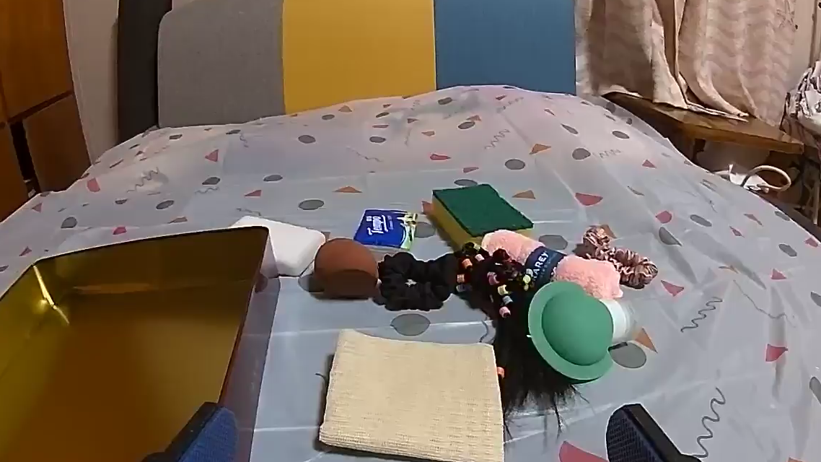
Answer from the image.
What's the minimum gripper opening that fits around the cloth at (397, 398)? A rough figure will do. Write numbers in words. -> ten centimetres
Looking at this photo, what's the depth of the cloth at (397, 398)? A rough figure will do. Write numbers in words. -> twenty-five centimetres
